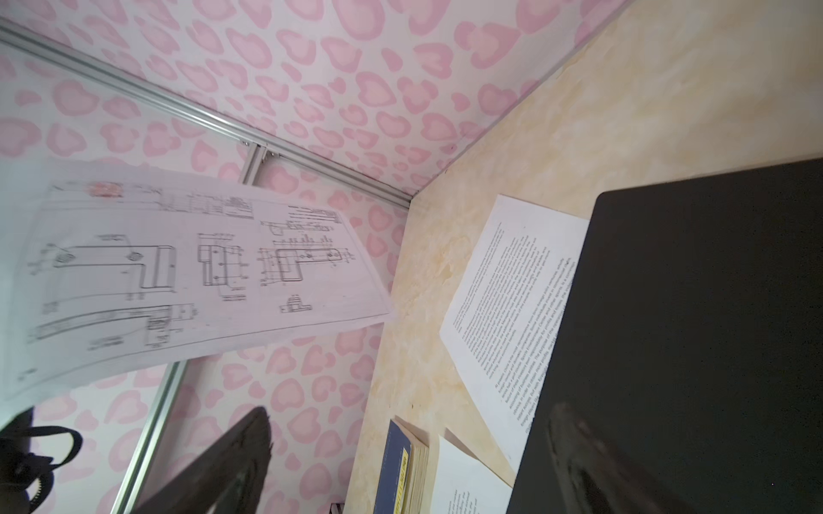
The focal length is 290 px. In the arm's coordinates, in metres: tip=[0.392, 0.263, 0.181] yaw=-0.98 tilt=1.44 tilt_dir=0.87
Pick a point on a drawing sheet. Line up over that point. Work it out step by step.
Drawing sheet: pixel (158, 266)
Spot straight below the gripper: (705, 469)
Gap right in the image ≈ -0.077 m
Gap up in the image ≈ 0.085 m
Image right, in the arm's axes = (cos(yaw), sin(yaw)) = (cos(-0.98), sin(-0.98)) = (0.557, -0.830)
Image up, in the arm's axes = (-sin(yaw), cos(yaw)) = (0.830, 0.557)
Move = gap right × image right + gap up × image up = -0.077 × (0.557, -0.830) + 0.085 × (0.830, 0.557) = (0.028, 0.111) m
Target = tip + move = (0.392, 0.263) + (0.028, 0.111) = (0.420, 0.374) m
Distance to move = √(0.028² + 0.111²) = 0.114 m
Lined up already (within 0.02 m)? 0.114 ≥ 0.02, so no
